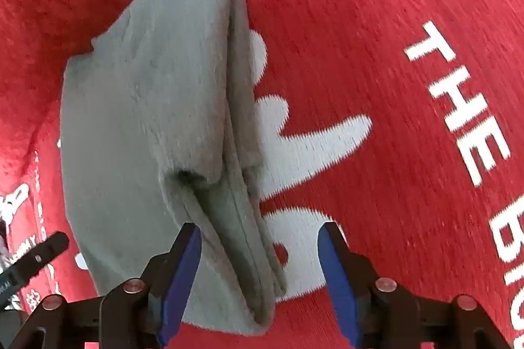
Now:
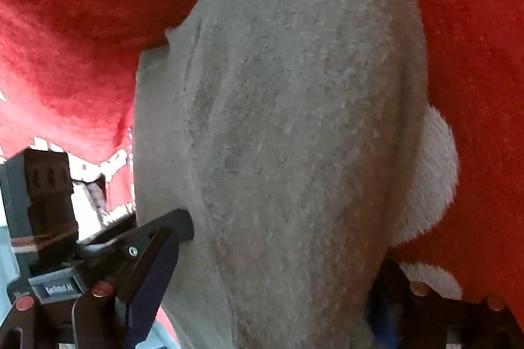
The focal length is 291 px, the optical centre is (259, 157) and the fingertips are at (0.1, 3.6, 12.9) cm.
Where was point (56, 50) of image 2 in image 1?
[13, 41]
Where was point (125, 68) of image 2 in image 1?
[52, 73]
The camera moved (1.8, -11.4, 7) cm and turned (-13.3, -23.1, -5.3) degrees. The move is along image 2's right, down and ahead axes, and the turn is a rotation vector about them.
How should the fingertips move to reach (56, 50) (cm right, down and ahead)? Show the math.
Match in image 1: (13, 41)
Lens distortion: too large to triangulate
Depth ≈ 20.0 cm
Right of the camera ≈ -18.2 cm
Down from the camera ≈ -9.6 cm
From the fingertips = (right, down, depth) - fingertips = (-18.2, -9.6, 20.0) - (0.1, 3.6, 12.9) = (-18.3, -13.2, 7.1) cm
Between the fingers? no
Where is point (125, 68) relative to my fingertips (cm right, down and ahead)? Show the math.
Match in image 1: (52, 73)
Lens distortion: too large to triangulate
Depth ≈ 27.4 cm
Right of the camera ≈ -14.2 cm
Down from the camera ≈ -9.5 cm
From the fingertips = (right, down, depth) - fingertips = (-14.2, -9.5, 27.4) - (0.1, 3.6, 12.9) = (-14.3, -13.1, 14.5) cm
Between the fingers? no
